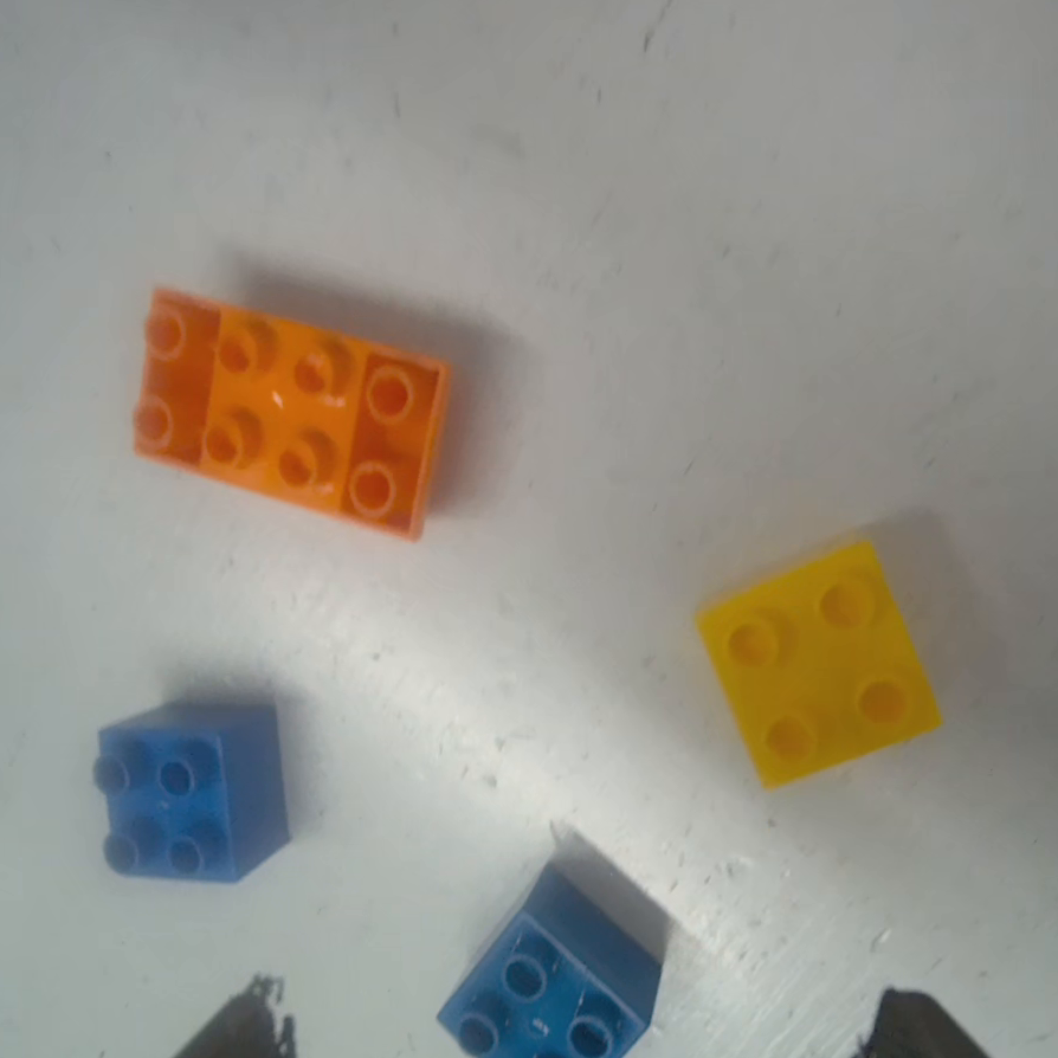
How wide is the small yellow square at (812, 650), for grasping purposes? (Unit: mm) Tell me briefly.
The estimated width of the small yellow square at (812, 650) is 30 millimeters.
Does a 20 millimeters opening suffice to grasp the orange oblong brick at (291, 408) across its width? Return a boolean.
False
Estimate the physical length of the orange oblong brick at (291, 408) from the picture. (Unit: mm) Tell me briefly.
The real-world length of the orange oblong brick at (291, 408) comes to approximately 60 millimeters.
